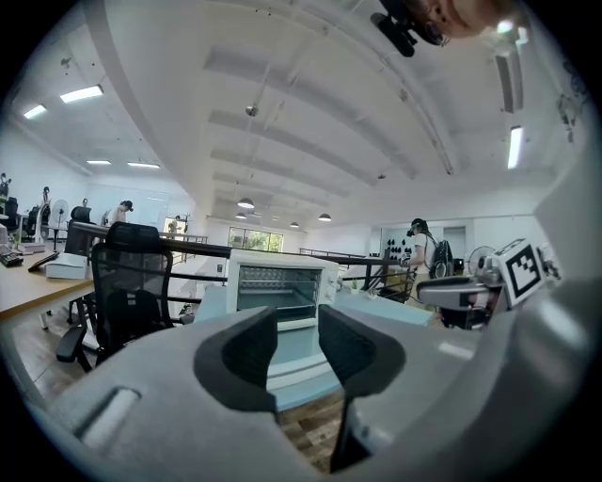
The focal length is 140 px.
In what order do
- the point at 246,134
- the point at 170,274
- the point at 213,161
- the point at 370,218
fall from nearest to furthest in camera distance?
the point at 170,274 < the point at 246,134 < the point at 213,161 < the point at 370,218

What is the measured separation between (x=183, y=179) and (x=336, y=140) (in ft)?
12.41

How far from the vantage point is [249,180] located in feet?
16.12

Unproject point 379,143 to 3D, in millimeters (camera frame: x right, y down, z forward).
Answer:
(1840, -2235, 2718)

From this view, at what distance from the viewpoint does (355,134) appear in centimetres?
275.9

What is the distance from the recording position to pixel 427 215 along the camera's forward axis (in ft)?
11.73

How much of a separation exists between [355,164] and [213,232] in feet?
18.77

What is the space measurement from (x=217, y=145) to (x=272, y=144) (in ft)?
5.36

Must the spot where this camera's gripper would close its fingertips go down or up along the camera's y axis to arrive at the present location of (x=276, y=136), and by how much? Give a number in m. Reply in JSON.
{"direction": "up", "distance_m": 2.603}

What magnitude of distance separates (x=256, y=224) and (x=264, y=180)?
1957mm

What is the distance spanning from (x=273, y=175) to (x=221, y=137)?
2058 mm

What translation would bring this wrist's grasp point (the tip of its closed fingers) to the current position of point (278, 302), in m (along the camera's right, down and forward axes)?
(-0.101, 0.215, 0.452)

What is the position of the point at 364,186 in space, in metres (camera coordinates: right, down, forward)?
(2.411, -1.975, 4.968)

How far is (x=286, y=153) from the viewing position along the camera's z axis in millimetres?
3763

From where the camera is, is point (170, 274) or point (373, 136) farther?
point (373, 136)

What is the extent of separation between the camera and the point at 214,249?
2.861ft

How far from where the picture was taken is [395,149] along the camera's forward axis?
2.87 m

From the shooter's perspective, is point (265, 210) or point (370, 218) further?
point (265, 210)

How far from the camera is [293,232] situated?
21.237 ft

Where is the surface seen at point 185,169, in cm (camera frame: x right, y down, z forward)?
(-259.6, -155.4, 249.9)

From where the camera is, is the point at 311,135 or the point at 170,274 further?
the point at 311,135

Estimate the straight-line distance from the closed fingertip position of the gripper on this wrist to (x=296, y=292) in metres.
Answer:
0.62

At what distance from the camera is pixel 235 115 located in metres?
2.37

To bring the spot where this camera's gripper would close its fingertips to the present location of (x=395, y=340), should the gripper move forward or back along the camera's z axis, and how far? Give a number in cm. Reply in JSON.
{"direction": "back", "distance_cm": 6.1}

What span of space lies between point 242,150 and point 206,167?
123.8 centimetres

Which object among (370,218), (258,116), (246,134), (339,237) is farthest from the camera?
(339,237)

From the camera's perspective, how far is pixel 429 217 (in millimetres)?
3536
